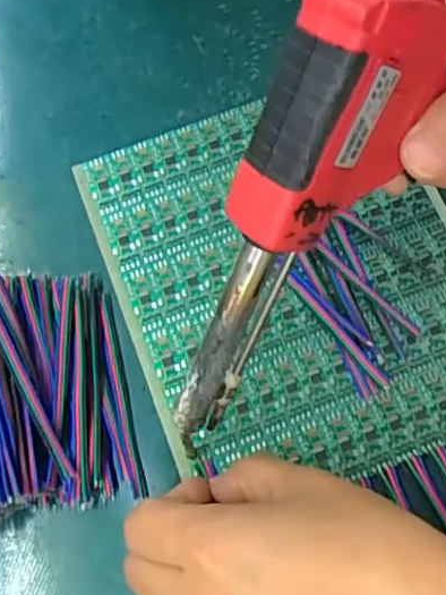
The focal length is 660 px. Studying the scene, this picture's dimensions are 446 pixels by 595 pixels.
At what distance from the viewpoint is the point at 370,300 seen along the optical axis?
309 mm

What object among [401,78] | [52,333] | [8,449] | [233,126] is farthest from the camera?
[233,126]

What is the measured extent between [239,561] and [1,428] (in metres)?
0.12

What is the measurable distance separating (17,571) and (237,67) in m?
0.27

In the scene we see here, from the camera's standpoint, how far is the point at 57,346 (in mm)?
300

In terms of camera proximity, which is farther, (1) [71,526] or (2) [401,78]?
(1) [71,526]

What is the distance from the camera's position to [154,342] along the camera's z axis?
0.31 meters

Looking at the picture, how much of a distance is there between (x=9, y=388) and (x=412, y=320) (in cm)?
18.2

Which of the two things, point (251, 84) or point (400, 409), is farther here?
point (251, 84)

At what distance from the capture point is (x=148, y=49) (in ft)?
1.19

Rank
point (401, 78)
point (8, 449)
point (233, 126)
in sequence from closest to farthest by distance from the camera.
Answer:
point (401, 78), point (8, 449), point (233, 126)

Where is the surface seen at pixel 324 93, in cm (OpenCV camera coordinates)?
(2.9, -5.9, 19.0)

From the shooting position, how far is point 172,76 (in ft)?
1.17

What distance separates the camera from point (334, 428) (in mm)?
292

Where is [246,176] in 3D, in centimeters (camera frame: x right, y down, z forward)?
(0.8, -3.9, 21.5)

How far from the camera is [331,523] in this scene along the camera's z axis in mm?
215

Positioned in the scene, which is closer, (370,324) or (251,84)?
(370,324)

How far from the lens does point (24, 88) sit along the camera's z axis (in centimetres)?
35.5

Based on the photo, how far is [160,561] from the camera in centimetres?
23.0

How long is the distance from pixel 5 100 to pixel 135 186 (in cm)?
8.5

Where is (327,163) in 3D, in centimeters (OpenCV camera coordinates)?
(3.2, -4.1, 20.3)

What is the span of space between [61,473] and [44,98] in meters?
0.20
